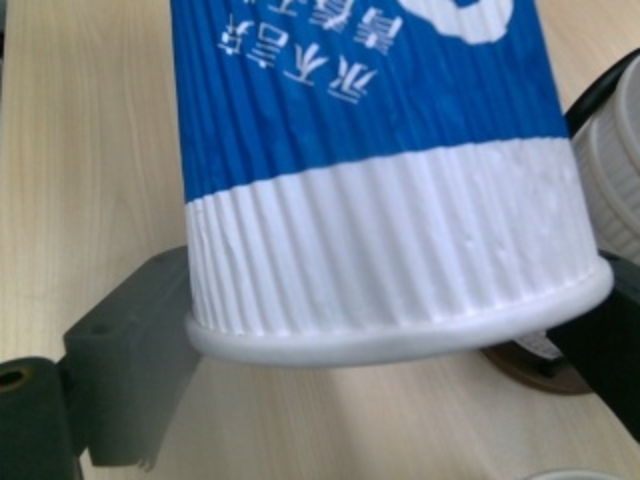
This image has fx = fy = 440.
How much distance separates the camera from pixel x=105, y=145? Reply in plain English.
Close to 282mm.
what's the real distance pixel x=151, y=157 to pixel x=631, y=167
Reply in plain English.
Straight line: 253mm.
Tell me: pixel x=631, y=167 or pixel x=491, y=369, which is nearer the camera? Reply in plain English.
Going with pixel x=631, y=167.
Along the viewing direction, how far away is pixel x=467, y=393? Reply in plain English.
That's 213mm.
